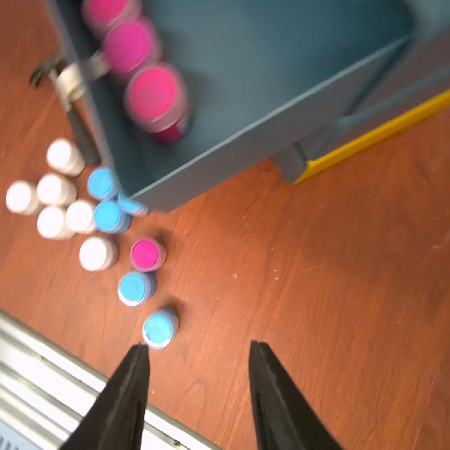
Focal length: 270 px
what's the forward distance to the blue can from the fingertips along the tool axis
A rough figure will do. ~13 centimetres
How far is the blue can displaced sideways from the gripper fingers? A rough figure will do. 5 centimetres to the left
